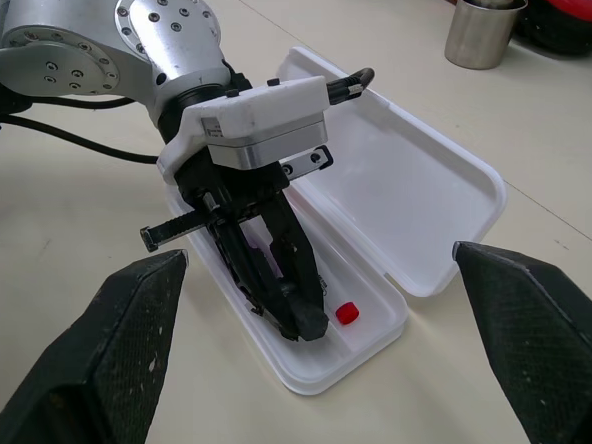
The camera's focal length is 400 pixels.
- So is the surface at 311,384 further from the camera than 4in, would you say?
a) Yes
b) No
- a
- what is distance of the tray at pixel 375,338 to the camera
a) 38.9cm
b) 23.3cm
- b
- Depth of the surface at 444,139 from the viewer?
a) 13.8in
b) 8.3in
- b
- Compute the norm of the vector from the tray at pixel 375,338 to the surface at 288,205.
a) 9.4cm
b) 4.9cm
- a
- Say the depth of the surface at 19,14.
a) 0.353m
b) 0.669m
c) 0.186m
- c
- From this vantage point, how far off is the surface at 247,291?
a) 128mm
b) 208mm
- b
